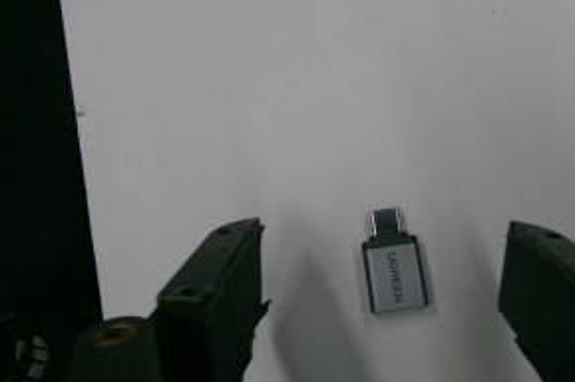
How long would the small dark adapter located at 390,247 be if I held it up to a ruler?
3 centimetres or so.
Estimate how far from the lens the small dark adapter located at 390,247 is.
The small dark adapter located at 390,247 sits about 11 centimetres away.
